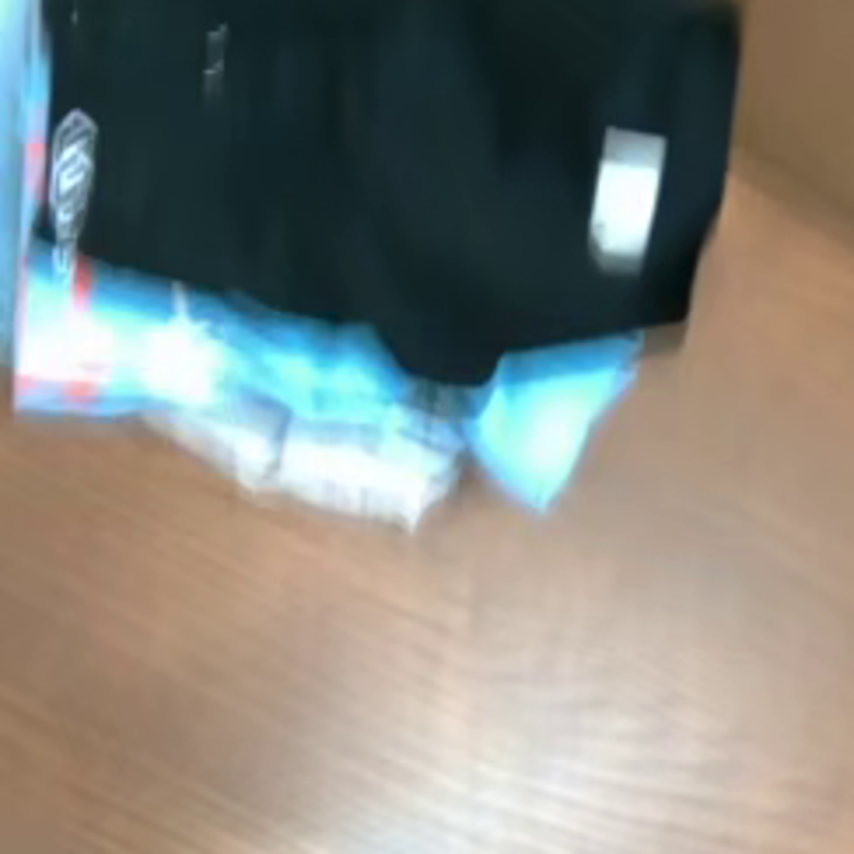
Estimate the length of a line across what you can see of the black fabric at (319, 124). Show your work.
Physical span: about 21.2 cm
Edges: (96, 124), (729, 124)
Span in the image = 729 - 96 = 633 px
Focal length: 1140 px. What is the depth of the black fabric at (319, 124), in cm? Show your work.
Distance from the camera = focal length * physical span / span in the image = 1140 * 21.2 / 633 = 38.2 cm
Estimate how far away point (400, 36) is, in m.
0.368
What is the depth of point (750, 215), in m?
0.558
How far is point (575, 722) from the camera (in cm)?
48.1
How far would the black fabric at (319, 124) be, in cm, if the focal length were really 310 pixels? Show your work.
Distance from the camera = focal length * physical span / span in the image = 310 * 21.2 / 633 = 10.4 cm
